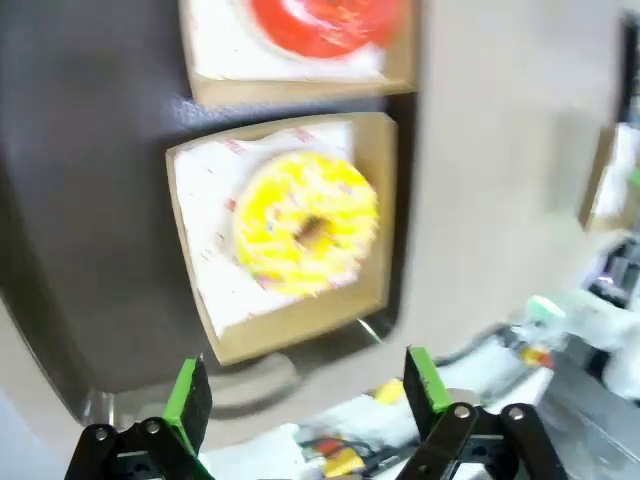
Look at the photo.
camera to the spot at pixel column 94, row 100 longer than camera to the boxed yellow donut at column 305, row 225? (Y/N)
N
